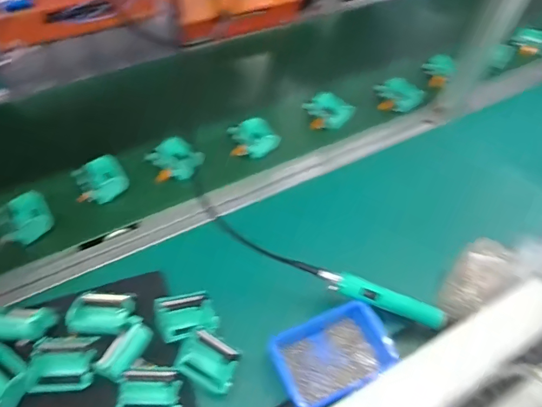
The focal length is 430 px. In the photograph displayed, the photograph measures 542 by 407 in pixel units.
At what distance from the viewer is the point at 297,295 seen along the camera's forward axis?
2.737 ft

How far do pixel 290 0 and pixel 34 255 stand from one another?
848mm

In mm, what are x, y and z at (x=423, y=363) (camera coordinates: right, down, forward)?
(174, 182, 498)

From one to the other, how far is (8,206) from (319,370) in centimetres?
53.0

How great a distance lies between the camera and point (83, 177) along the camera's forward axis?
0.739 m

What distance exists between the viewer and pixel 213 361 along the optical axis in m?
0.550

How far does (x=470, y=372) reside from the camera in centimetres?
49.3

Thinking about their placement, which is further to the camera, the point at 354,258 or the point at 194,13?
the point at 194,13

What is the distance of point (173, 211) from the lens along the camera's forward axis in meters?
0.734

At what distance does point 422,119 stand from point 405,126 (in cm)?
4.8

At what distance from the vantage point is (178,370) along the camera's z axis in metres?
0.527

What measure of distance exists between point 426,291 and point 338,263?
16.4 cm

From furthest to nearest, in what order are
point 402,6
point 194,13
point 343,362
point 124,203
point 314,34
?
point 402,6 > point 314,34 > point 194,13 > point 124,203 > point 343,362

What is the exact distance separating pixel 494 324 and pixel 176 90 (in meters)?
0.844

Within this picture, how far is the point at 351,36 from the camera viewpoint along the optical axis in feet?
4.159

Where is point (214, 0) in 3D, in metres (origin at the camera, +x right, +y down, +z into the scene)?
(-0.135, -0.483, 1.025)

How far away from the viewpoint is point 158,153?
30.67 inches

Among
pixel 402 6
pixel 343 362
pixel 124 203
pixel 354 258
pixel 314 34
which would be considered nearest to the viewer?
pixel 343 362

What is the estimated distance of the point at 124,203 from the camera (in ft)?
2.487

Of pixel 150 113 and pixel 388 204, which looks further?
pixel 150 113

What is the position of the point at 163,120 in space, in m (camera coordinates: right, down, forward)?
(-0.267, -0.205, 1.065)

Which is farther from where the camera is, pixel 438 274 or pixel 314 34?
pixel 314 34

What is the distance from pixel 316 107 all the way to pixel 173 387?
60.2cm
